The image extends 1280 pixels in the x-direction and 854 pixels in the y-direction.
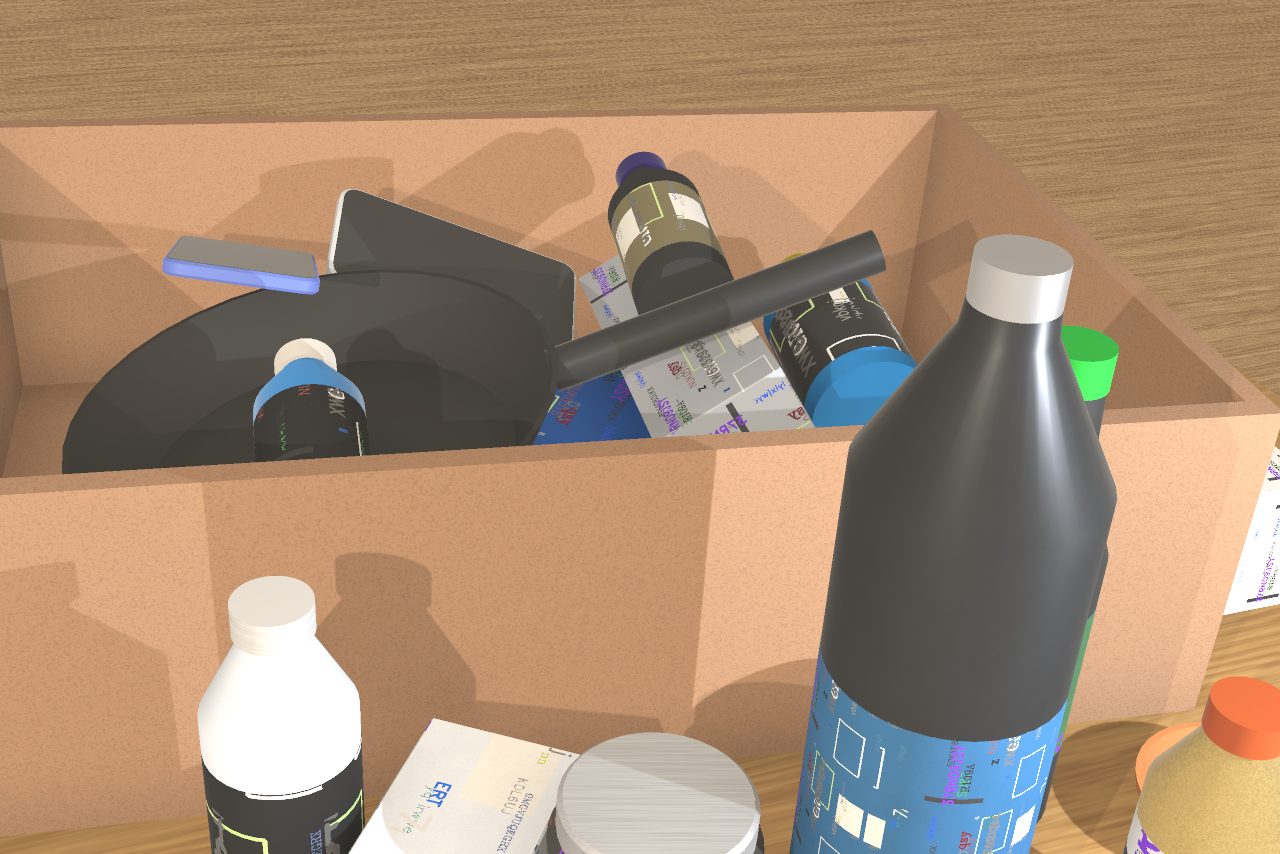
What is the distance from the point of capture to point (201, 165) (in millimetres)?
944

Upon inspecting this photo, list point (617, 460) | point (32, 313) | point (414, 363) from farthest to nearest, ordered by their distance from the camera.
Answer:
point (32, 313)
point (414, 363)
point (617, 460)

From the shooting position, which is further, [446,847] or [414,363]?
[414,363]

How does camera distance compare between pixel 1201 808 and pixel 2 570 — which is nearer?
pixel 1201 808

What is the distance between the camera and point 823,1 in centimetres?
461.1

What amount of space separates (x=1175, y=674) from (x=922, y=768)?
0.29m

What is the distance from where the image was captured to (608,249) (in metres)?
1.03

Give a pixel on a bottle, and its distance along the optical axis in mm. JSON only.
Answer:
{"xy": [959, 582], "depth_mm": 499}

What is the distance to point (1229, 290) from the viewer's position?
3.05 m

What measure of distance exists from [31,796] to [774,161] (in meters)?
0.59

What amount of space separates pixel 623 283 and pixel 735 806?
0.42 meters

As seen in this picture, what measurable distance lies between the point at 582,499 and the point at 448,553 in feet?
0.19

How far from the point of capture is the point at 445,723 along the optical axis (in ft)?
2.13

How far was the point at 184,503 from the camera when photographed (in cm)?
61.2

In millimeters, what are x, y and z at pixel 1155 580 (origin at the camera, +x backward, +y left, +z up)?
(-741, -238, -71)

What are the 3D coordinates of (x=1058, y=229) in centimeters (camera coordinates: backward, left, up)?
(-87.6, -22.9, 10.8)

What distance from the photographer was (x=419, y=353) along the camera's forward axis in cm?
86.6

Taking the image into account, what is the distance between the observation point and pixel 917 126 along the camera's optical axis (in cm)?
103.0
